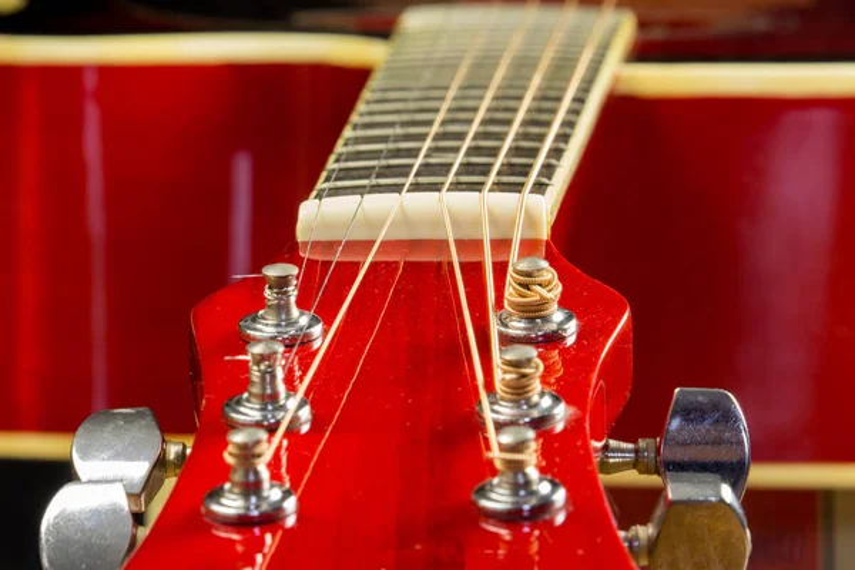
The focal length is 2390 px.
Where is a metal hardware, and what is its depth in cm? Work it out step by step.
Location: (690, 442)
Opposite edges: (599, 459), (747, 431)
Size in the image = √((747 - 599)² + (459 - 431)²) = 151 px
True size ≈ 2.5 cm
Distance from the camera = focal length · true size / size in the image = 2390 · 2.5 / 151 = 39.6 cm
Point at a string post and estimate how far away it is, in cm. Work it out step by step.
Location: (519, 480)
Opposite edges: (512, 426), (523, 519)
Size in the image = √((523 - 512)² + (519 - 426)²) = 94 px
True size ≈ 1.4 cm
Distance from the camera = focal length · true size / size in the image = 2390 · 1.4 / 94 = 35.6 cm
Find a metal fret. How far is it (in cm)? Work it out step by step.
Location: (432, 163)
Opposite edges: (332, 163), (557, 163)
Size in the image = 557 - 332 = 225 px
True size ≈ 4.8 cm
Distance from the camera = focal length · true size / size in the image = 2390 · 4.8 / 225 = 51.0 cm
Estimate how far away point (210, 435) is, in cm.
38.0
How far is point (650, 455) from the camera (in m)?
0.41
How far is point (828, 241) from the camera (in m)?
0.61
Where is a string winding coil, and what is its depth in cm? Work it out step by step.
Location: (533, 292)
Opposite edges: (505, 301), (560, 284)
Size in the image = √((560 - 505)² + (301 - 284)²) = 58 px
True size ≈ 1.0 cm
Distance from the camera = focal length · true size / size in the image = 2390 · 1.0 / 58 = 41.2 cm
